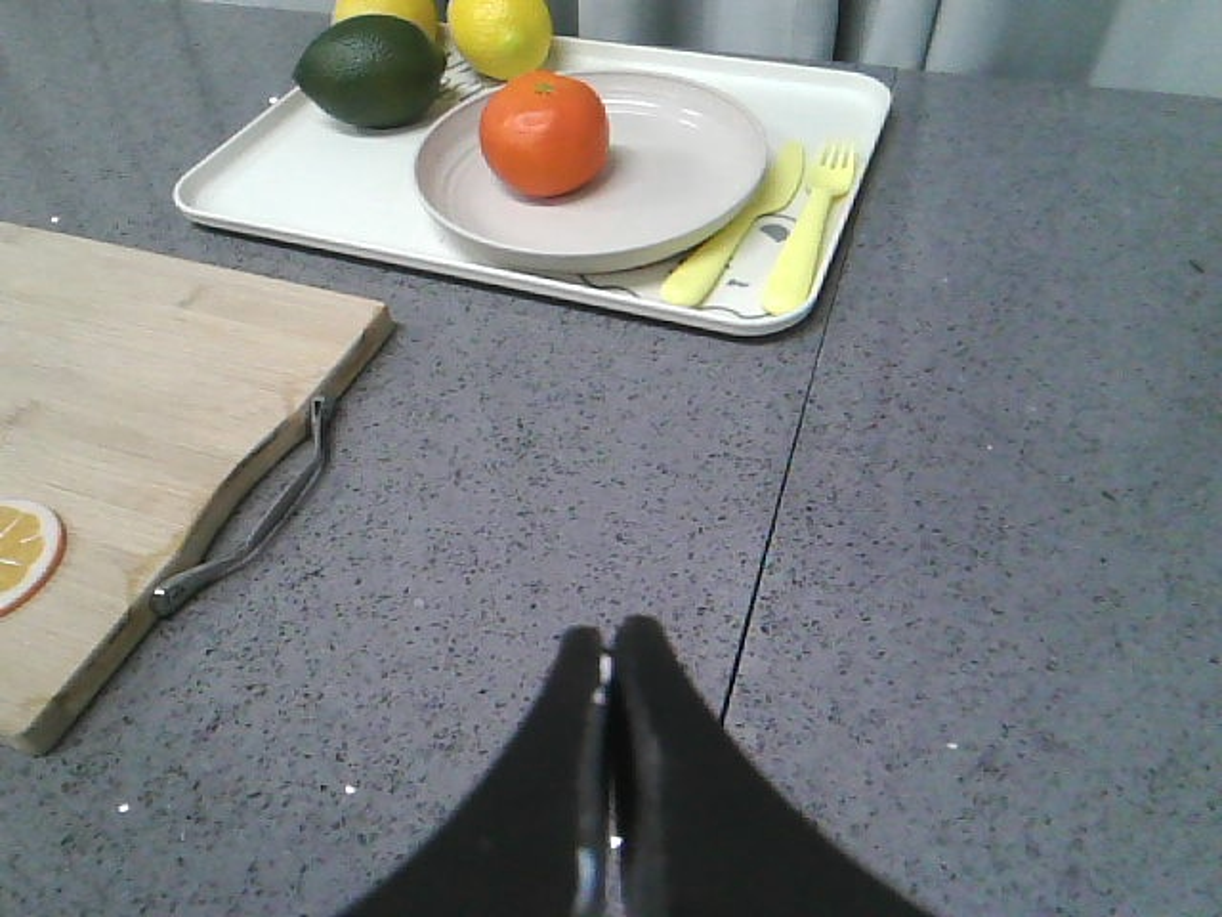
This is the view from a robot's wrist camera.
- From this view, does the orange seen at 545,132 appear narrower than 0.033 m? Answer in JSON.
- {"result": false}
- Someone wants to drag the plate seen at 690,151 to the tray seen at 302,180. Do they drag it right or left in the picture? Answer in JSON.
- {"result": "left"}
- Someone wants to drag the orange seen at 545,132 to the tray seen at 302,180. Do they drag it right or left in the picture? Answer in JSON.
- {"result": "left"}
